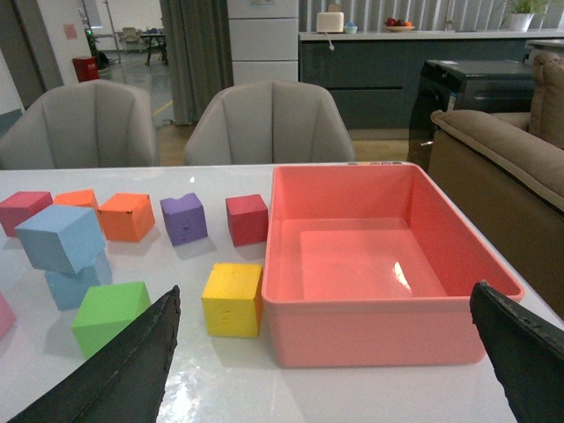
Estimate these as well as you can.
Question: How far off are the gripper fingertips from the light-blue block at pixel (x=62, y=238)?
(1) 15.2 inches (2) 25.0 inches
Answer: 1

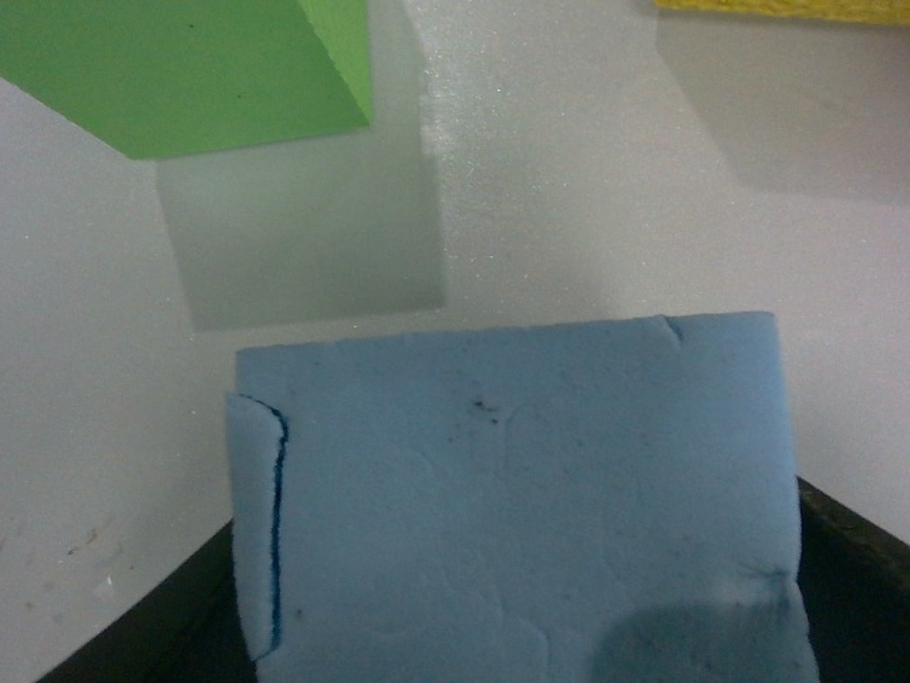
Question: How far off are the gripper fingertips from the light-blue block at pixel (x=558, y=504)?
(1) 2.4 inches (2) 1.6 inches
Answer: 2

